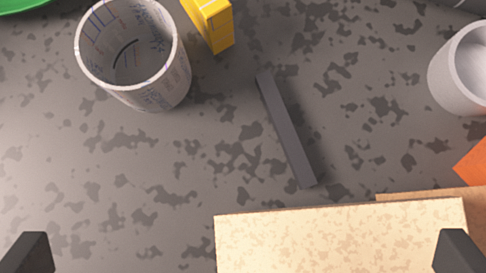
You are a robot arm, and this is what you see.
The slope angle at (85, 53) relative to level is 90 degrees.
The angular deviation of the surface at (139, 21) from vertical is 1 degree.
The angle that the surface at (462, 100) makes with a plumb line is 1 degree.
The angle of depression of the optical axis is 81 degrees.
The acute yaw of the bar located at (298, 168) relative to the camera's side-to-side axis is 68 degrees.
